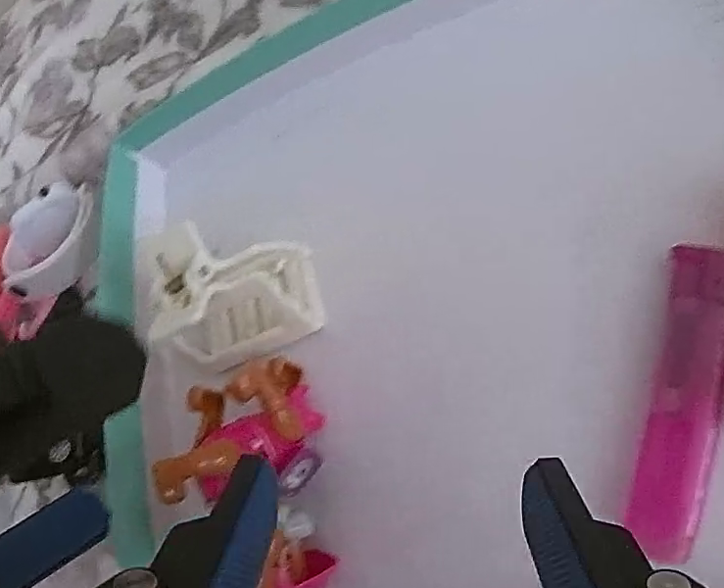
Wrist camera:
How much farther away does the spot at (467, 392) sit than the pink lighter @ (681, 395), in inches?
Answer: 1.5
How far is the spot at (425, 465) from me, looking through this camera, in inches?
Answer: 6.8
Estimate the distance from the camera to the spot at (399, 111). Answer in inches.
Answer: 8.2
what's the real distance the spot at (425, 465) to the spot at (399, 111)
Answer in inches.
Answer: 4.8
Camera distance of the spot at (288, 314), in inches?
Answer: 7.7
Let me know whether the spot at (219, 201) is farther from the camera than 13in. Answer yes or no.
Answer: No.
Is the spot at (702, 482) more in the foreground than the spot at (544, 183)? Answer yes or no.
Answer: Yes.
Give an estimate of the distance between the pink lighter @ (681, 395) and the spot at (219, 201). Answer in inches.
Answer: 7.3
